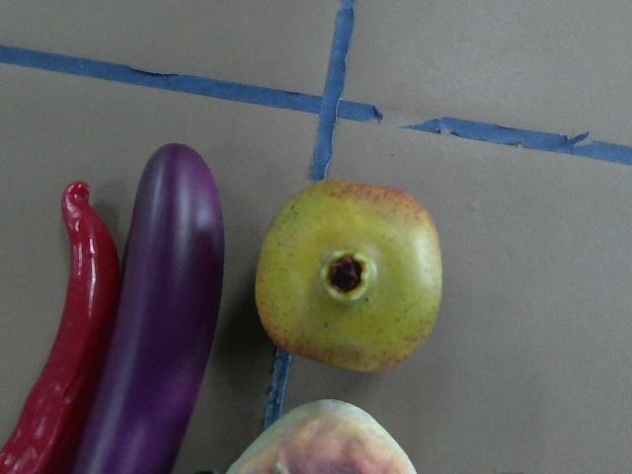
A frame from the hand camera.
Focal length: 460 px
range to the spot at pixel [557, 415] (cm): 21.7
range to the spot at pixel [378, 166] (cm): 23.9
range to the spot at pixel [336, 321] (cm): 15.3
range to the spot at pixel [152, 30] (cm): 25.3
